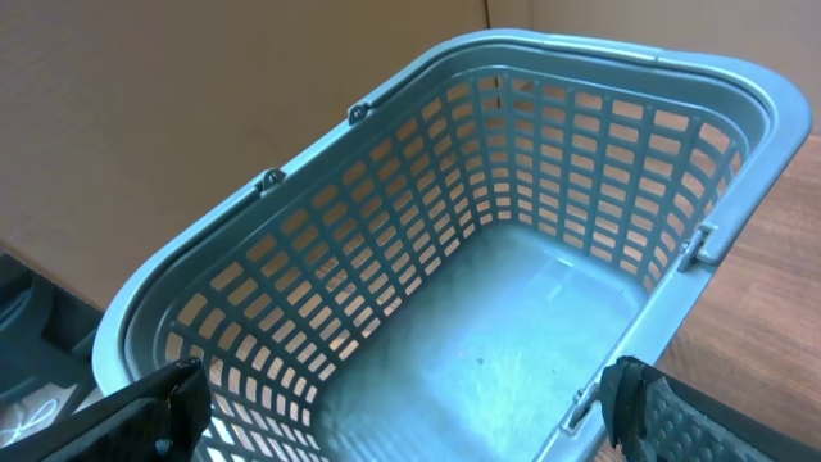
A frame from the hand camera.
In 3D, how far are the fingertips from the grey basket at <406, 295>? Answer in m.
Answer:
approx. 0.414 m
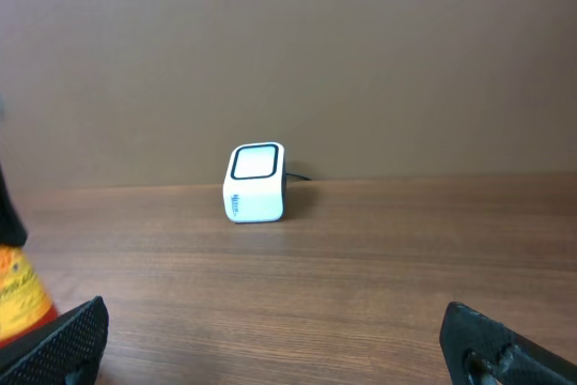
In 3D, how far are the fingertips from the bottle at <5, 305>? Answer in m.
Answer:
approx. 0.285 m
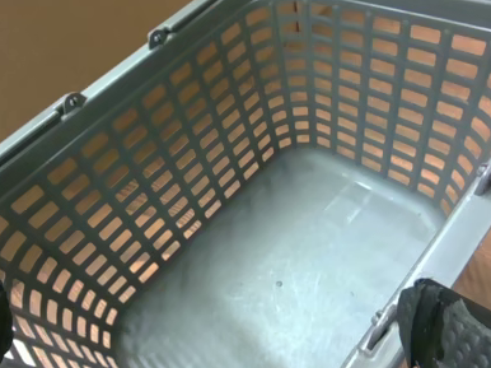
In 3D, how far are the fingertips from the grey basket at <205, 218>? Answer in m.
Answer:
approx. 0.429 m
